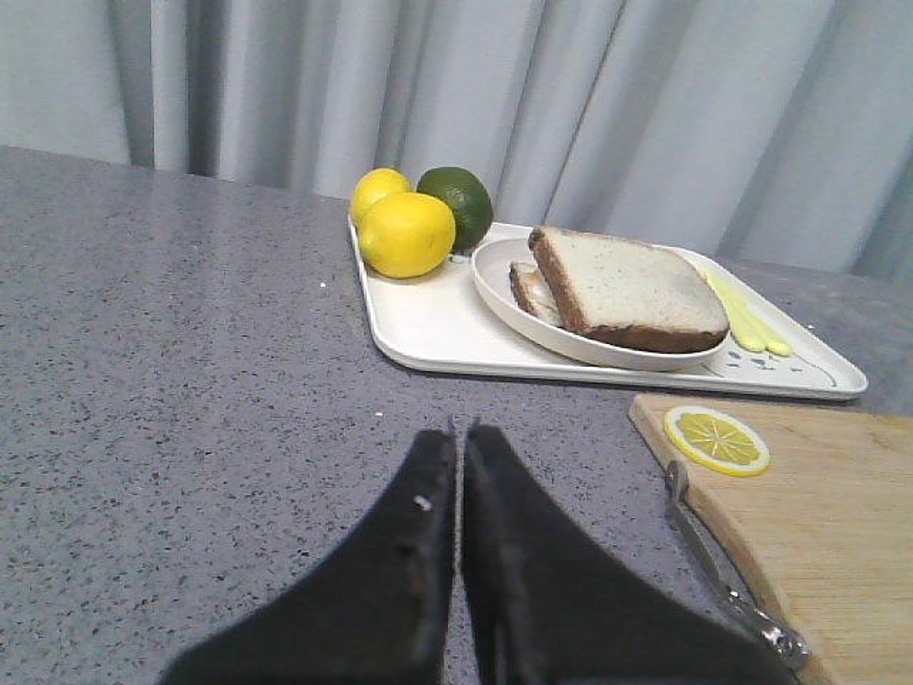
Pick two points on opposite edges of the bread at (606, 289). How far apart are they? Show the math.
Real span ≈ 13.7 cm
Opposite edges: (544, 279), (722, 309)
Span in pixels = √((722 - 544)² + (309 - 279)²) = 181 px
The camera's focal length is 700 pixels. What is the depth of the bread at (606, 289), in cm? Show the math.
Depth = focal length × real span / span in pixels = 700 × 13.7 / 181 = 53.0 cm
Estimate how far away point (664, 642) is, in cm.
6.2
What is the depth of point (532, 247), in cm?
52.3
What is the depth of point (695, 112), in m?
0.744
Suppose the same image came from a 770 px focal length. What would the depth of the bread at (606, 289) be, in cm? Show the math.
Depth = focal length × real span / span in pixels = 770 × 13.7 / 181 = 58.3 cm
